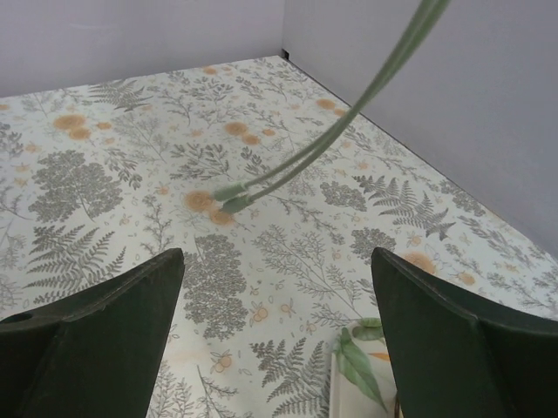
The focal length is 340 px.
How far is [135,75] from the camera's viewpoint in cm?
70.2

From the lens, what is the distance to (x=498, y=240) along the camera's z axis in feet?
1.508

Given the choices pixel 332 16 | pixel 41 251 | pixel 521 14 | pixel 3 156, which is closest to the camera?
pixel 41 251

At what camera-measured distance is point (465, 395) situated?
0.243 ft

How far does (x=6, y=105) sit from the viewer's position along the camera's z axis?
557 mm

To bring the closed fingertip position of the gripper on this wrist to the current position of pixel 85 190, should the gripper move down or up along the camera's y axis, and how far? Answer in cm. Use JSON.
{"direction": "up", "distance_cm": 4.9}

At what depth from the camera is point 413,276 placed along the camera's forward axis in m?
0.106

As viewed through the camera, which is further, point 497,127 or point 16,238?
point 497,127

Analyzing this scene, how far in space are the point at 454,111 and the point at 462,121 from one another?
2.0cm

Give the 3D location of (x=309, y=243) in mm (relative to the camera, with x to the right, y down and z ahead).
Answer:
(36, 38, 421)

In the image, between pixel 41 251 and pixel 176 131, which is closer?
pixel 41 251

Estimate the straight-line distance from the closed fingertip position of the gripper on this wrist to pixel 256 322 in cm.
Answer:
21.4

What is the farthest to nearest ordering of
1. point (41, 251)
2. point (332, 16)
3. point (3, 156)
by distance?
point (332, 16)
point (3, 156)
point (41, 251)

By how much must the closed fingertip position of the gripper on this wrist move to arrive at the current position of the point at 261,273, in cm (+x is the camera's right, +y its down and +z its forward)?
(-1.9, 4.9, 23.4)

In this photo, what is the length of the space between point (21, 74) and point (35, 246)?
0.403 metres

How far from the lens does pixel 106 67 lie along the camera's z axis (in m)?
0.662

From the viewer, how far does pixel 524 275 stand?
422 mm

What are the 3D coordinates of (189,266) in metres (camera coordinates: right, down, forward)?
(-0.099, 0.060, 0.380)

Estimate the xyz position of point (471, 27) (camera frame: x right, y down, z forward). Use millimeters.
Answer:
(268, -260, 473)

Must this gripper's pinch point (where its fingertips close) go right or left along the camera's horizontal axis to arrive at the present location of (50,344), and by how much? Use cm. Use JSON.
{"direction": "left", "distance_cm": 4.2}

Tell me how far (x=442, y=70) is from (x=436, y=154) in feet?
0.437

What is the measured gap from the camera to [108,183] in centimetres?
45.7

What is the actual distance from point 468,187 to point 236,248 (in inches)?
15.32

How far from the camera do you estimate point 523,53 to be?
43.1 cm

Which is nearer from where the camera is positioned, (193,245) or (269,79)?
(193,245)

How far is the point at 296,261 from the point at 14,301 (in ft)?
0.945

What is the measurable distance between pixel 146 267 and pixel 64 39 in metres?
0.671
